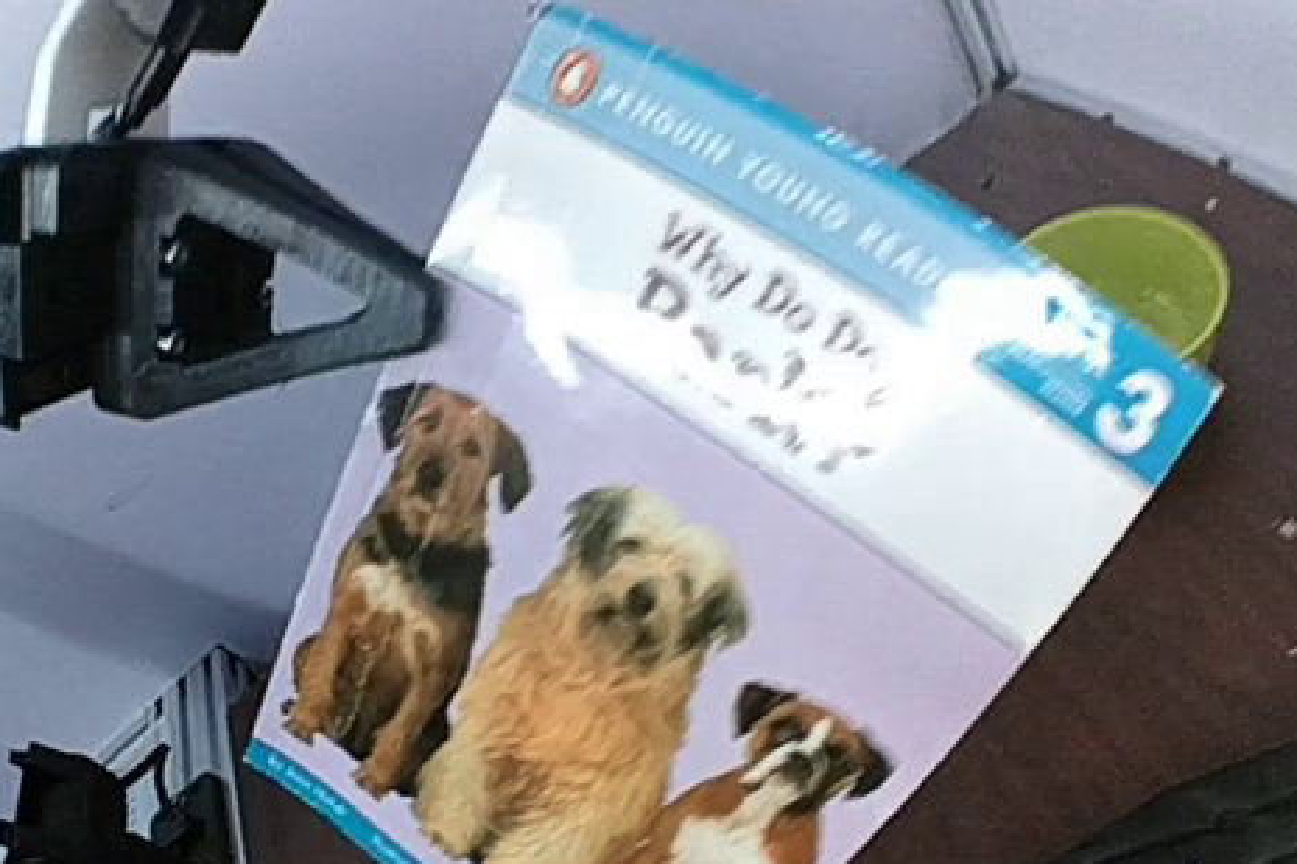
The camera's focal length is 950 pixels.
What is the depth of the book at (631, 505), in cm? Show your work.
Actual size: about 14.6 cm
Endpoints: (416, 355), (959, 735)
Apparent size = sqrt((959 - 416)^2 + (735 - 355)^2) = 663 px
Distance = focal length * actual size / apparent size = 950 * 14.6 / 663 = 20.9 cm
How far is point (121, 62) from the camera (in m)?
0.19
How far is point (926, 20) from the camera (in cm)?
58.0
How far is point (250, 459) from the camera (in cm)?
59.7
